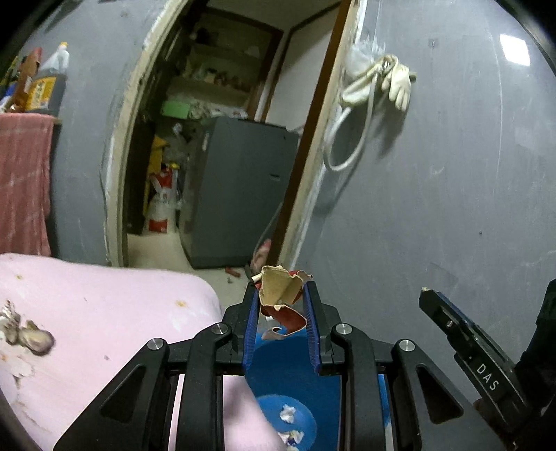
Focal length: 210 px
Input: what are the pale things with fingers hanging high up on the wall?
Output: a pair of gloves
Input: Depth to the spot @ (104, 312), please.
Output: Roughly 172 millimetres.
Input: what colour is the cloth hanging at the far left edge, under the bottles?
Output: dusty pink
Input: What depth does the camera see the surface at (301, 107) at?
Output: That's 1190 millimetres.
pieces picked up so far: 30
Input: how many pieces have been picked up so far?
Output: 30 pieces
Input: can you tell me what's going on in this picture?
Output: a black gripper is holding a crumpled brownish piece over a blue container, next to a table with a flowery cover and an open doorway.
